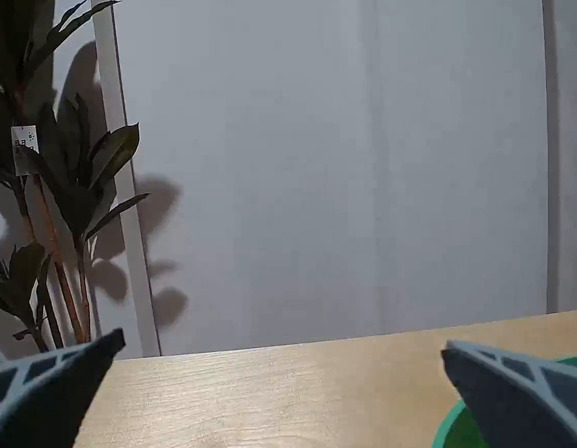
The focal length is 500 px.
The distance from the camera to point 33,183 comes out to 4.2 ft.
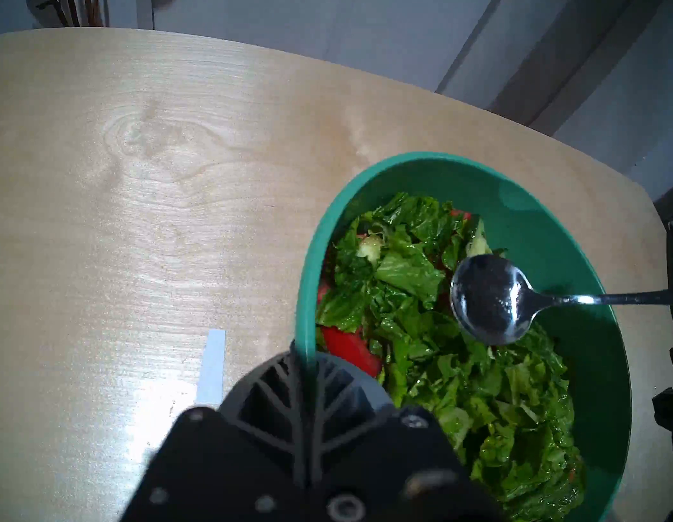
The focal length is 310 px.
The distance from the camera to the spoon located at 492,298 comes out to 0.6 ft.
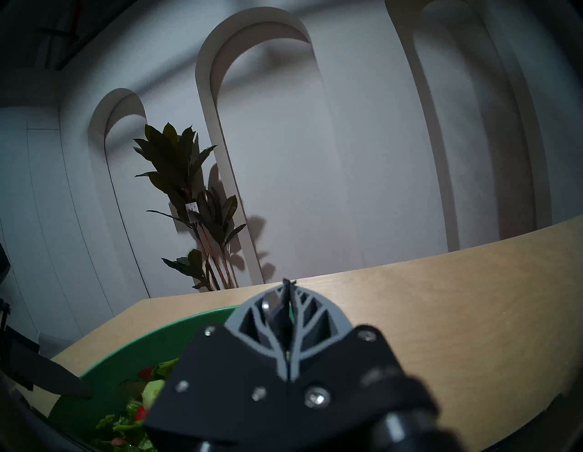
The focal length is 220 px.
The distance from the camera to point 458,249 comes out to 4.5 ft.
